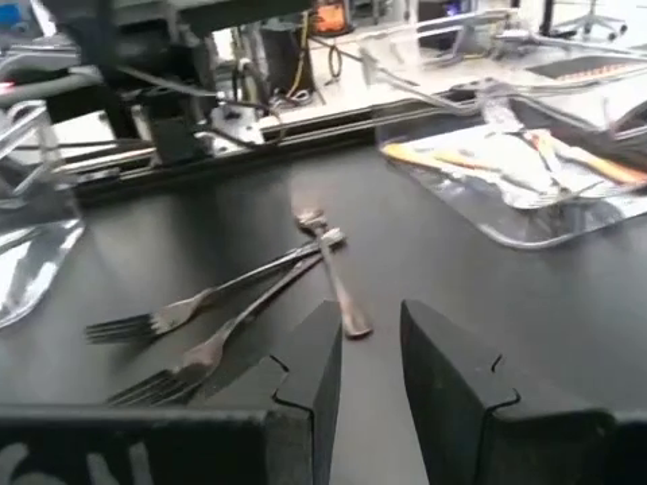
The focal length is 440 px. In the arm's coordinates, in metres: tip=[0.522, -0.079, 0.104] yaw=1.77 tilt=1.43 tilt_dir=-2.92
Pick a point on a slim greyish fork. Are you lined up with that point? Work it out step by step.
Slim greyish fork: pixel (142, 328)
Spot straight below the gripper: below the picture
Gap right in the picture ≈ -0.140 m
Gap up in the picture ≈ 0.123 m
Picture right, in the arm's axes = (cos(yaw), sin(yaw)) = (cos(1.77), sin(1.77)) = (-0.198, 0.980)
Picture up, in the arm's axes = (-sin(yaw), cos(yaw)) = (-0.980, -0.198)
Move = gap right · picture right + gap up · picture up = -0.140 · (-0.198, 0.980) + 0.123 · (-0.980, -0.198) = (-0.093, -0.162) m
New position = tip + move = (0.522, -0.079) + (-0.093, -0.162) = (0.429, -0.241) m
Length of the move = √((-0.093)² + (-0.162)²) = 0.187 m
Lined up (within 0.02 m)? 0.187 ≥ 0.02, so no
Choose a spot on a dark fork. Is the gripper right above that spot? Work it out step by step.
Dark fork: pixel (169, 385)
Spot straight below the gripper: below the picture
Gap right in the picture ≈ -0.111 m
Gap up in the picture ≈ 0.080 m
Picture right, in the arm's axes = (cos(yaw), sin(yaw)) = (cos(1.77), sin(1.77)) = (-0.198, 0.980)
Picture up, in the arm's axes = (-sin(yaw), cos(yaw)) = (-0.980, -0.198)
Move = gap right · picture right + gap up · picture up = -0.111 · (-0.198, 0.980) + 0.080 · (-0.980, -0.198) = (-0.056, -0.125) m
New position = tip + move = (0.522, -0.079) + (-0.056, -0.125) = (0.466, -0.204) m
Length of the move = √((-0.056)² + (-0.125)²) = 0.137 m
Lined up (within 0.02 m)? 0.137 ≥ 0.02, so no
